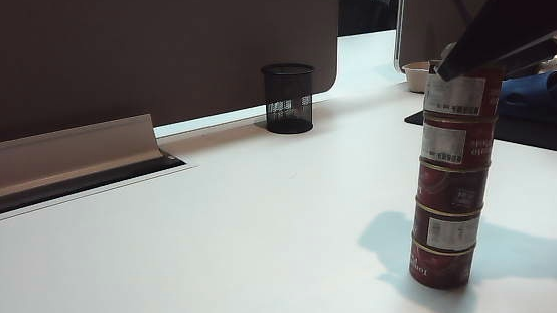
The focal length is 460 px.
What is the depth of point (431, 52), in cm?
108.7
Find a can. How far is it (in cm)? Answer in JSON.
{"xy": [453, 141], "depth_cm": 32.7}
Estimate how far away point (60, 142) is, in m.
0.61
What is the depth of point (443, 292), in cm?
38.5
